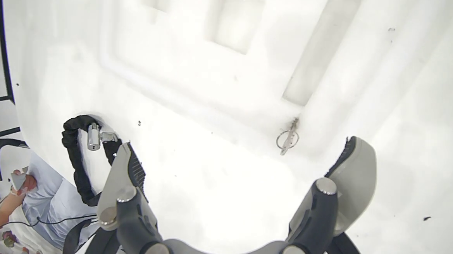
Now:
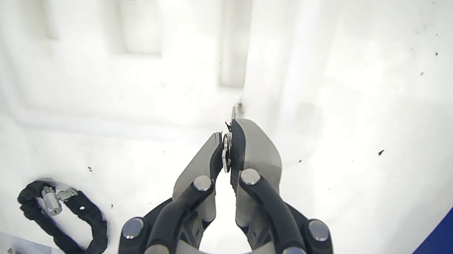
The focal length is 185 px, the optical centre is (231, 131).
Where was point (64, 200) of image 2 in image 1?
[104, 141]
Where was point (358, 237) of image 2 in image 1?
out of view
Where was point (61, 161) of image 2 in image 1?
[116, 109]
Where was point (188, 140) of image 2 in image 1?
[232, 134]
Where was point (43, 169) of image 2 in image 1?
[99, 108]
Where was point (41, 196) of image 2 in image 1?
[86, 130]
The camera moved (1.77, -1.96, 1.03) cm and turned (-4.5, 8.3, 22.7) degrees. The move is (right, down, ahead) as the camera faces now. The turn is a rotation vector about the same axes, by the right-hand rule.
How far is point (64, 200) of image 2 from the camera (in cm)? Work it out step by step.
In image 1: (104, 141)
Lens distortion: too large to triangulate
Depth ≈ 29.0 cm
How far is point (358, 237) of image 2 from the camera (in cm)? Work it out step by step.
In image 1: out of view, so can't triangulate
Depth ≈ 27.7 cm
